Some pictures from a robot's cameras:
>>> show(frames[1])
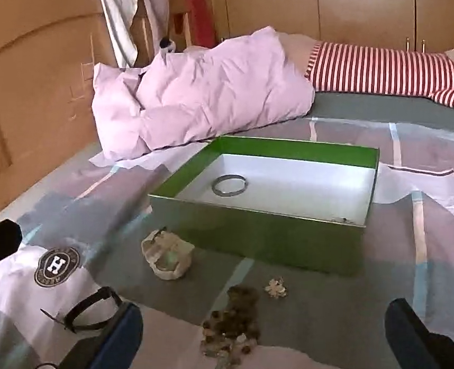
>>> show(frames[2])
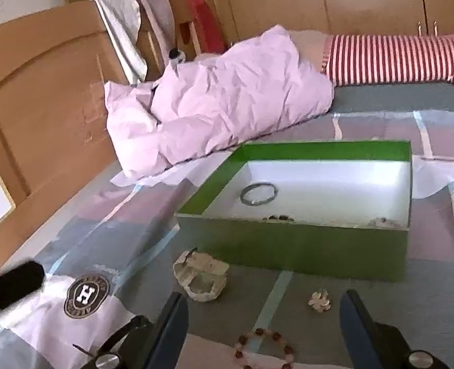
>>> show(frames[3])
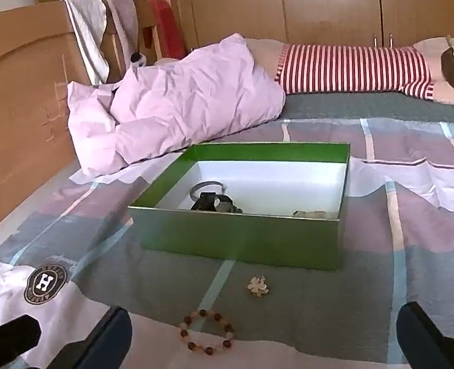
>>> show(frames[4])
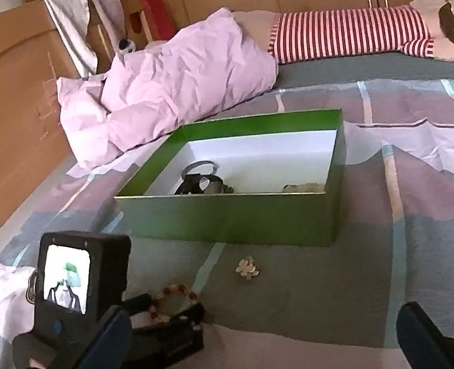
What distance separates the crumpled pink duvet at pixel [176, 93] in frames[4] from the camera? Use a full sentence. The photo places the crumpled pink duvet at pixel [176, 93] in frames[4] at a depth of 712 millimetres.
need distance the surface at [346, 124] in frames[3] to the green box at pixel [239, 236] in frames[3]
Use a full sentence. The direct distance between the surface at [346, 124] in frames[3] and the green box at pixel [239, 236] in frames[3] works out to 501 millimetres.
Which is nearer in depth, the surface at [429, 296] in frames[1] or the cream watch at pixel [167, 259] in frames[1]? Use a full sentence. The nearer to the camera, of the surface at [429, 296] in frames[1] and the cream watch at pixel [167, 259] in frames[1], is the surface at [429, 296] in frames[1].
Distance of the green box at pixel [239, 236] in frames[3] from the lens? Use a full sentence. The range from the camera to the green box at pixel [239, 236] in frames[3] is 372 millimetres.
